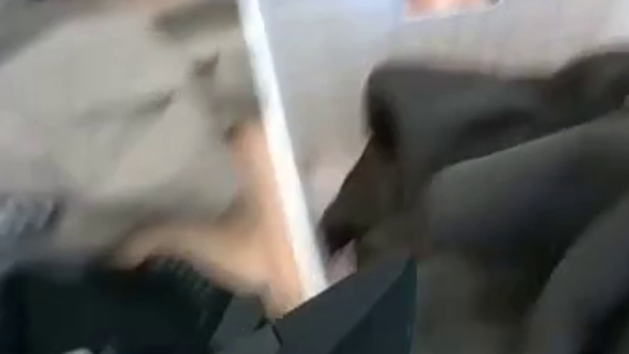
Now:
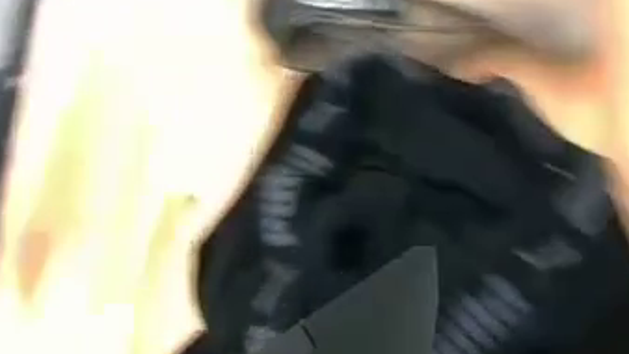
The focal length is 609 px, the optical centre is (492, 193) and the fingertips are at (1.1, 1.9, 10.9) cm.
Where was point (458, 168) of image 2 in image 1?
[122, 340]
